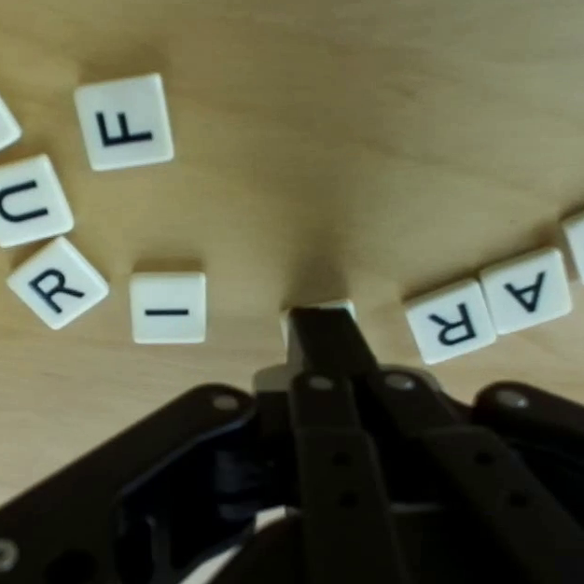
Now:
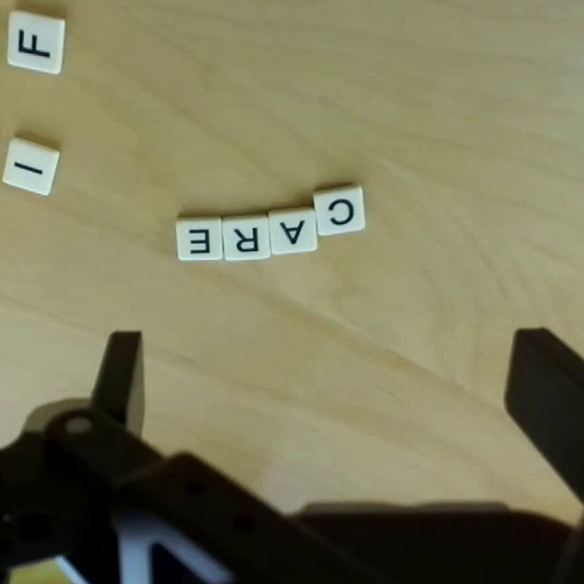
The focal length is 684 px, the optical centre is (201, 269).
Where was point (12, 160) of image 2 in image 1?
[140, 308]
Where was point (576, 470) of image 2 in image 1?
on the gripper
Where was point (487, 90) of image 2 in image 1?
out of view
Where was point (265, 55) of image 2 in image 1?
[500, 7]
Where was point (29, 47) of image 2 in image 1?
[118, 134]
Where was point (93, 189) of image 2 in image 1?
[270, 310]
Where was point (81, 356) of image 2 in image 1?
hidden
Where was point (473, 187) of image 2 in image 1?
out of view
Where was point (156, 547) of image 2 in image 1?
on the gripper
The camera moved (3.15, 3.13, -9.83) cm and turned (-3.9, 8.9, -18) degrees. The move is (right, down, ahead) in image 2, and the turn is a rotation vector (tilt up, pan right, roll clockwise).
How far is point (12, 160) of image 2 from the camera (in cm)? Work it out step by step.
Same point in image 1: (140, 308)
Lens distortion: small
Without the rotation = (140, 308) rotated by (3.9, -8.9, 18) degrees = (30, 224)
Shift in y = 224 - 160 = 64 px
Pixels from centre = 224 - 269 = -45 px
Depth = (focal length × move down - pixels from centre × move ahead) / shift = (684 × 3.13 - (-45) × (-9.83)) / 64 = (2140.92 - 442.35) / 64 = 1698.57 / 64 = 26.5 cm
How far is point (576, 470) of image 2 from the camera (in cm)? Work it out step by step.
Same point in image 1: it moves with the camera, so can't triangulate
Depth ≈ 13.3 cm
